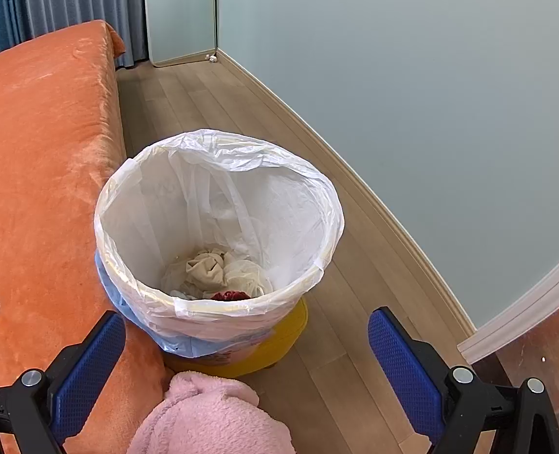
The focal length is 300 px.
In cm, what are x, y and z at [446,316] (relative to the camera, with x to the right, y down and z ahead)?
(53.3, 27.7, 81.9)

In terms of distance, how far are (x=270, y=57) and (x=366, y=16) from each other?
690 millimetres

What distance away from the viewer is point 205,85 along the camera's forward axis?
158.3 centimetres

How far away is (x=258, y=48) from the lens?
4.655 ft

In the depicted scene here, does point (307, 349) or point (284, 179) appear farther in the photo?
point (307, 349)

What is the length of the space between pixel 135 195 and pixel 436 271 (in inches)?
34.82

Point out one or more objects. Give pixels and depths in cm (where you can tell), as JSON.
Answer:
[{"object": "pink fleece garment", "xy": [212, 453], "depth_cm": 16.6}, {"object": "pale blue wall", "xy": [441, 73], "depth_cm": 65.1}, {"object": "small red scrap", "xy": [230, 295]}, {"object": "white plastic bag", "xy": [324, 214], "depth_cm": 32.0}]

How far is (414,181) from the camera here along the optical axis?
873 millimetres

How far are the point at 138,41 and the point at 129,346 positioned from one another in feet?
6.883

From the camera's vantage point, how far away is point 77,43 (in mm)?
758

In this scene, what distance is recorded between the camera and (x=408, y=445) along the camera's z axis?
57.9 centimetres

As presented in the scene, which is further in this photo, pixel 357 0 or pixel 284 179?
pixel 357 0

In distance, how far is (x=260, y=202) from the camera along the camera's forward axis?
41.8 centimetres

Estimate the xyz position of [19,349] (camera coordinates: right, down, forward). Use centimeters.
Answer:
(-23.4, 11.4, 18.3)

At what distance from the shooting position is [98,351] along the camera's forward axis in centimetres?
7.8

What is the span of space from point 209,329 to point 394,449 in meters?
0.681

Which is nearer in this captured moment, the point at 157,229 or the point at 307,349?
the point at 157,229

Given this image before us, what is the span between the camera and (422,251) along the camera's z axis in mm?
914
